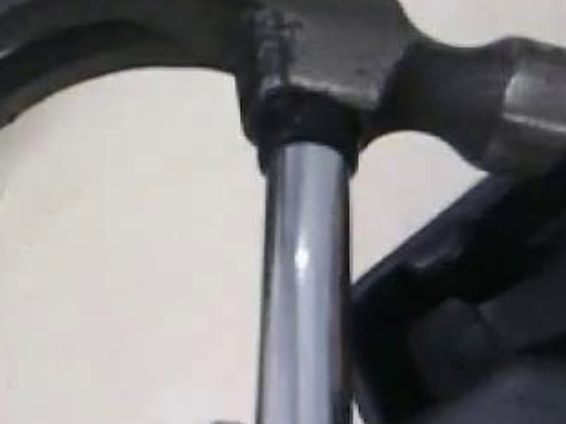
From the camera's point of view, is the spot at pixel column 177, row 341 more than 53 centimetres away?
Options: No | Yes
No
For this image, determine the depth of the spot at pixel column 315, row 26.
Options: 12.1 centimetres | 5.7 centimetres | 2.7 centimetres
12.1 centimetres
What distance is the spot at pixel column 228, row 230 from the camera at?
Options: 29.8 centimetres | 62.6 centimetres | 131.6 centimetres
29.8 centimetres
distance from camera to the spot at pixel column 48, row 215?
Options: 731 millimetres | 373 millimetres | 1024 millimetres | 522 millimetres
373 millimetres
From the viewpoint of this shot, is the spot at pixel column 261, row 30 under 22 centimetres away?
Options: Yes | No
Yes
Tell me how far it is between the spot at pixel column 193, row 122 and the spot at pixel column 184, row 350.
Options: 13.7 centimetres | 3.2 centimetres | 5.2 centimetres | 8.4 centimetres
8.4 centimetres
